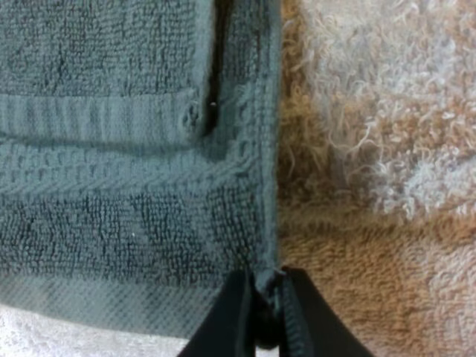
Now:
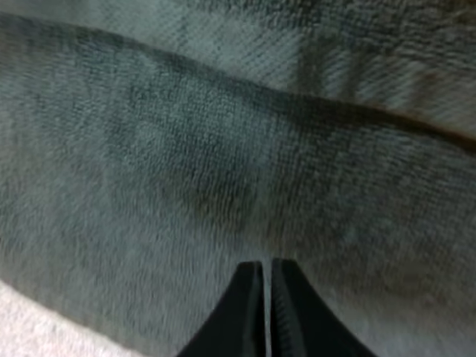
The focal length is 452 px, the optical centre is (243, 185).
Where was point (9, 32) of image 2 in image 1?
out of view
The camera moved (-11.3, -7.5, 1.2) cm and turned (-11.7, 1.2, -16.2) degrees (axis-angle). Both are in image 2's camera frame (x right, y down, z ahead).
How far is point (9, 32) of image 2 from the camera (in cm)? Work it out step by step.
Same point in image 1: out of view, so can't triangulate
Estimated depth ≈ 19.3 cm
